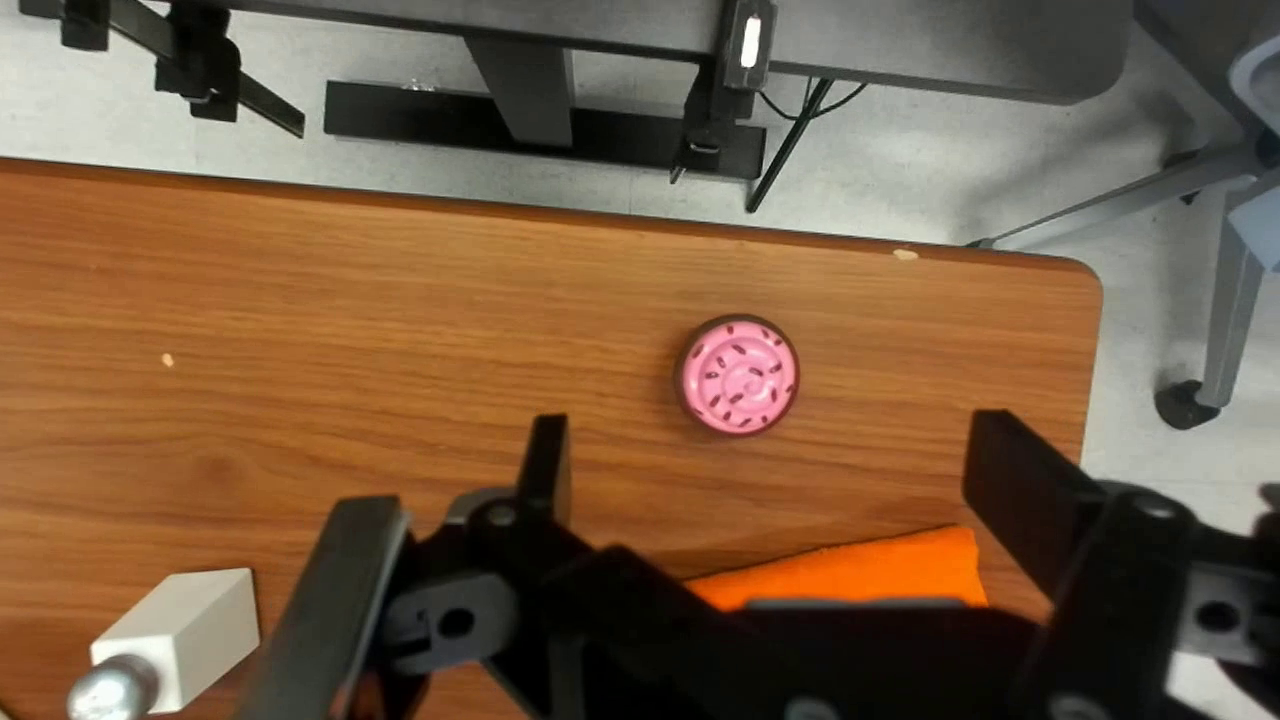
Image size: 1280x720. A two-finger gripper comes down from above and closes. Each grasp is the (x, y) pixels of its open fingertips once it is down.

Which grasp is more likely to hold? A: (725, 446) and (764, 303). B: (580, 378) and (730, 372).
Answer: A

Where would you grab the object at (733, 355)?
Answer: [[695, 445], [764, 295]]

